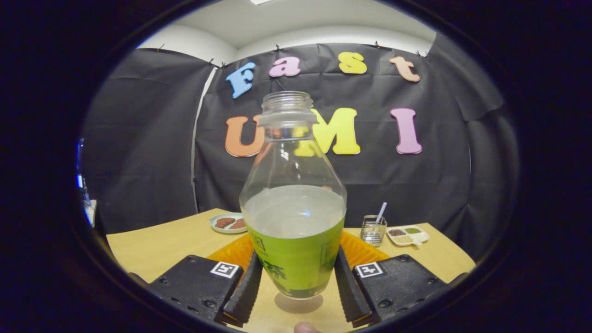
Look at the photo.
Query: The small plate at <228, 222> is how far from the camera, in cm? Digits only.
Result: 56.7
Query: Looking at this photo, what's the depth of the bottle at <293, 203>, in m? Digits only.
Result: 0.074
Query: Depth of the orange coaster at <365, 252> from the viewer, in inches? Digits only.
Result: 3.4
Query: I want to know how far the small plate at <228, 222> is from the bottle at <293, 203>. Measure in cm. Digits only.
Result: 63.8
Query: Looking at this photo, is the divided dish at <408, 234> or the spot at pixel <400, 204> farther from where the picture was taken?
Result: spot at pixel <400, 204>
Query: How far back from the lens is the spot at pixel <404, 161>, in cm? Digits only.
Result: 60.2
